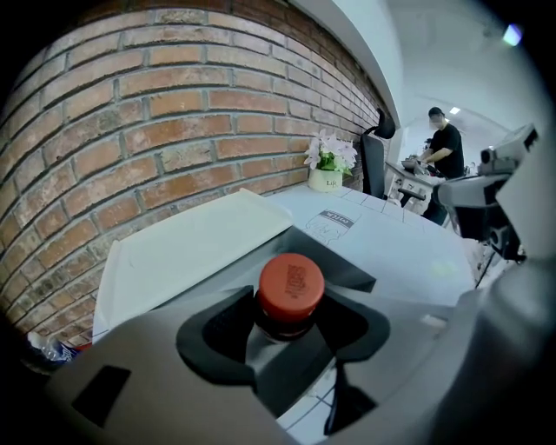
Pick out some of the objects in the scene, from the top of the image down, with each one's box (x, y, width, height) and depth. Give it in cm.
black office chair: [360, 109, 66, 99], 69.0 cm
white flower pot: [308, 169, 34, 23], 42.2 cm

